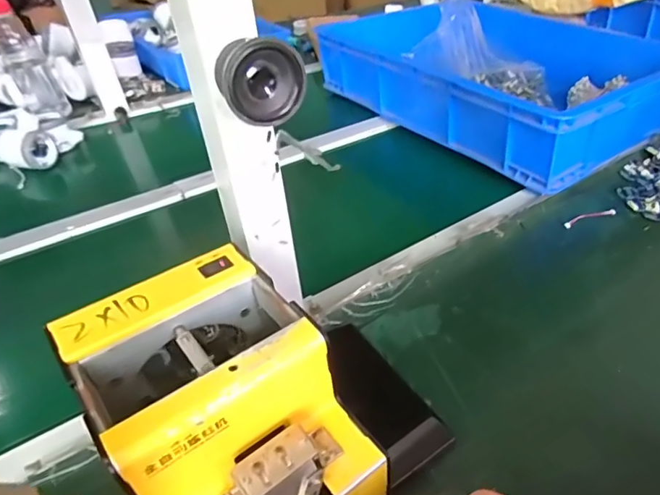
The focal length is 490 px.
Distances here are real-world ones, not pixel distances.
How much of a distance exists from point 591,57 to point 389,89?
43.4 cm

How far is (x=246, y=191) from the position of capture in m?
0.39

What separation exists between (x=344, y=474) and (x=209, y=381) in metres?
0.10

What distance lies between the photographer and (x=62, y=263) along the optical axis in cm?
109.2

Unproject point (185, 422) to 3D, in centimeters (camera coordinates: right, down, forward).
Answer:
(-7.2, 9.1, 26.6)

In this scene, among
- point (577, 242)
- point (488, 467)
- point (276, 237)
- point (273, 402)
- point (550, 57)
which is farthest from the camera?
point (550, 57)

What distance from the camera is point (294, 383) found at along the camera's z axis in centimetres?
32.0

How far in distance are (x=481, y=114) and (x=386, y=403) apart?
0.44 m

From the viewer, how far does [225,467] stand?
0.980ft

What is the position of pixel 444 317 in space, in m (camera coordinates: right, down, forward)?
(0.120, 0.073, 0.491)

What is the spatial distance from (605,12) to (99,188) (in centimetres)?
127.3

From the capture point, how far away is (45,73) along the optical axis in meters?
0.96

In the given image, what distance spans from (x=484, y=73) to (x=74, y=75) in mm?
787

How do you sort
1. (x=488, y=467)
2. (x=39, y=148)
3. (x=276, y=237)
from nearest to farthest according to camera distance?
1. (x=488, y=467)
2. (x=276, y=237)
3. (x=39, y=148)

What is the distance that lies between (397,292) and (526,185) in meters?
0.28

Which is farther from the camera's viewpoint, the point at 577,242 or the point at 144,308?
the point at 577,242

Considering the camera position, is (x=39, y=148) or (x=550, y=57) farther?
(x=550, y=57)

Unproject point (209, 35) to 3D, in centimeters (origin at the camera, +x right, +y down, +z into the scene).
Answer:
(-7.1, -13.0, 31.9)

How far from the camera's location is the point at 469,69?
2.759ft

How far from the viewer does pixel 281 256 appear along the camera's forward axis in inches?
17.07

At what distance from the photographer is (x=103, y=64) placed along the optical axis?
947 millimetres

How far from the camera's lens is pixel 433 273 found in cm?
53.6

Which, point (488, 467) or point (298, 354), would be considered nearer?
point (298, 354)
